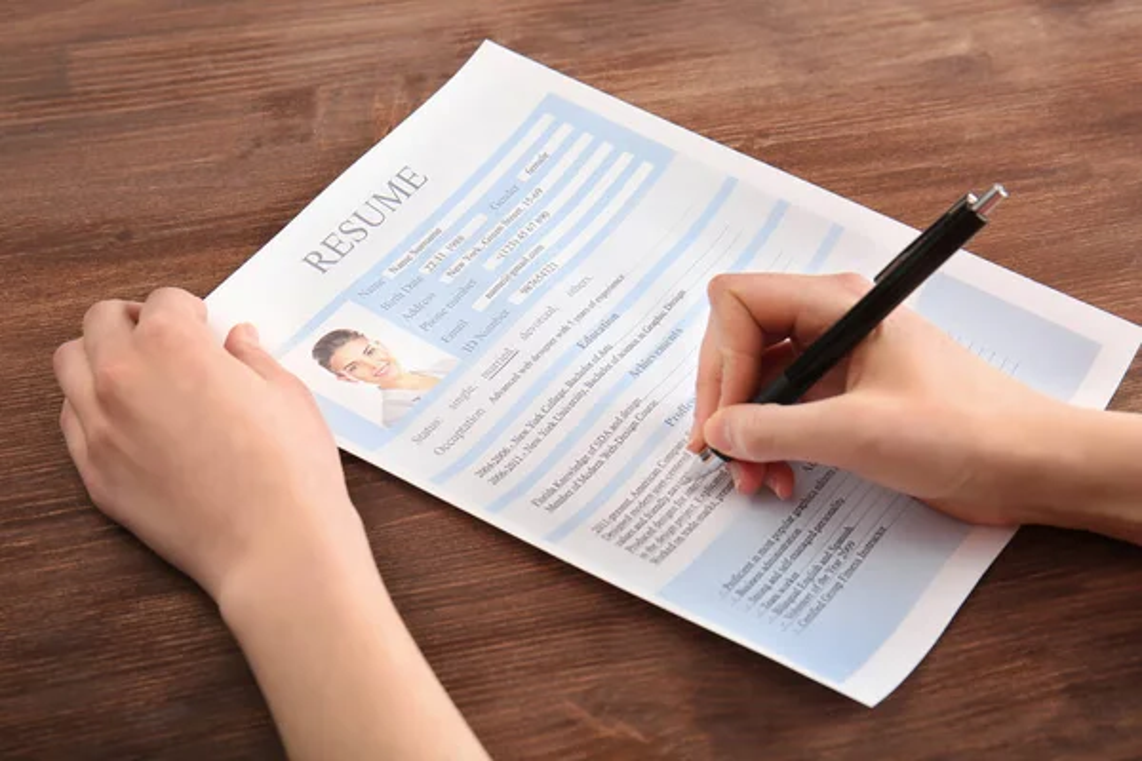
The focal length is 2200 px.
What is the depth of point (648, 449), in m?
0.760
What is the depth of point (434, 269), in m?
0.809
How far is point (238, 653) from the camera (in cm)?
71.1
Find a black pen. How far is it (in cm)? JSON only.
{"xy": [880, 299], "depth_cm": 71.4}
